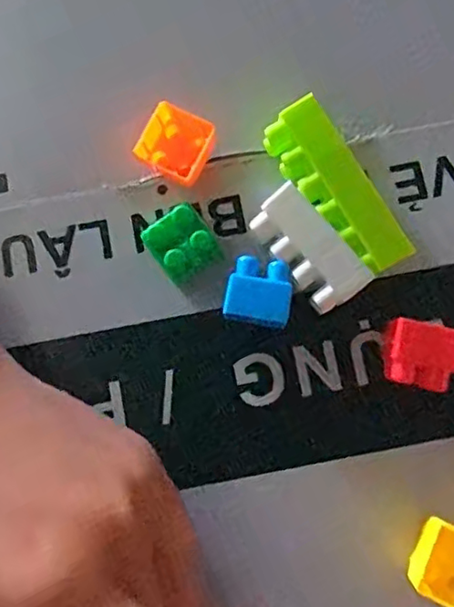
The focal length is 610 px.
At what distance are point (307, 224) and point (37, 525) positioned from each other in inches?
4.30

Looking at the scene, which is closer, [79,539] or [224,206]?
[79,539]

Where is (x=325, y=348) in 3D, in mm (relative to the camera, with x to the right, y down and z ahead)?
(32, 14, 200)

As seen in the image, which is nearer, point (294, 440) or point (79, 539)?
point (79, 539)

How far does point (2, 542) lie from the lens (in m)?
0.14

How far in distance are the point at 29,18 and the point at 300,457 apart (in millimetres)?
485

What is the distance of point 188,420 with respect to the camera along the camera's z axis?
0.20 meters

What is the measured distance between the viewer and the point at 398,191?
205 millimetres

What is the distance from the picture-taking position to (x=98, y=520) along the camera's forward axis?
0.475 feet

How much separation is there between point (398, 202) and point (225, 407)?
90 millimetres

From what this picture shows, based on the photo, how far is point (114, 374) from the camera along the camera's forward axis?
0.20m

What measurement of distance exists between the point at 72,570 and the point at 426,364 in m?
0.11

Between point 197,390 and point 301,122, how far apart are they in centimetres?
9.2

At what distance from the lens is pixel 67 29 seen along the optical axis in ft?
1.79

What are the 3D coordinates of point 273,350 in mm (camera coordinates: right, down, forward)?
(15, 15, 201)

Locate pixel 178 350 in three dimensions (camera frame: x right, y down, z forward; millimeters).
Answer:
(-16, 15, 202)

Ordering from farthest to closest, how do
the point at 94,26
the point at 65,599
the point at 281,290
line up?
1. the point at 94,26
2. the point at 281,290
3. the point at 65,599

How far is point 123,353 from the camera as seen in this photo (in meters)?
0.20

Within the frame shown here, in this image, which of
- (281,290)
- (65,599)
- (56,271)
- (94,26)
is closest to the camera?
(65,599)

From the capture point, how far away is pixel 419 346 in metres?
0.18

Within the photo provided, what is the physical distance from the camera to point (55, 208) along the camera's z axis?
0.21 metres

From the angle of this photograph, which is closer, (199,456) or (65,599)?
(65,599)
